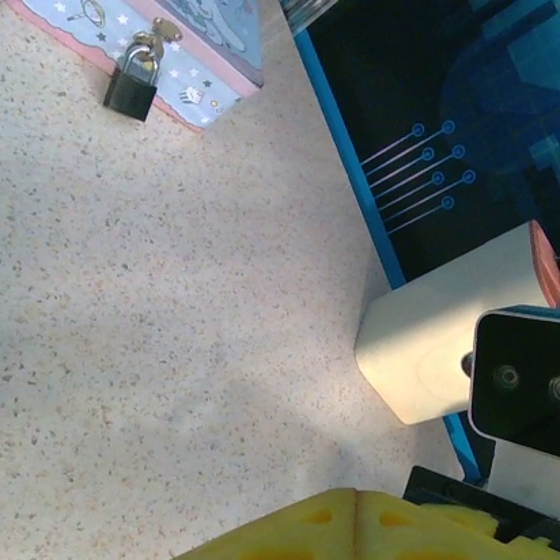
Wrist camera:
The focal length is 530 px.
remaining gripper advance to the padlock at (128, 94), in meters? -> 0.349 meters.
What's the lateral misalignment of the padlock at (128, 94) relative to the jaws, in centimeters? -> Left by 16.9 centimeters.
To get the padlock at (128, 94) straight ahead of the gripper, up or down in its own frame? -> Up.
